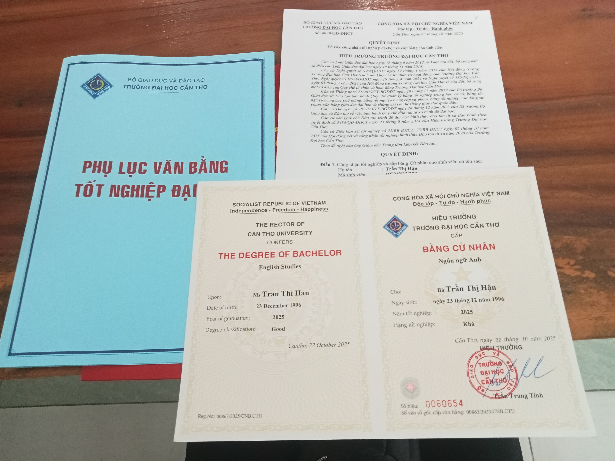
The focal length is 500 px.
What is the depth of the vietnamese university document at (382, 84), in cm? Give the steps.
Endpoints: (279, 96), (505, 96)
Real span ≈ 20.3 cm
Apparent span = 505 - 279 = 226 px
Distance = focal length · real span / apparent span = 500 · 20.3 / 226 = 44.9 cm
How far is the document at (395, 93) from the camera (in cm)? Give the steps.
Endpoints: (279, 98), (506, 98)
Real span ≈ 20.4 cm
Apparent span = 506 - 279 = 227 px
Distance = focal length · real span / apparent span = 500 · 20.4 / 227 = 44.9 cm
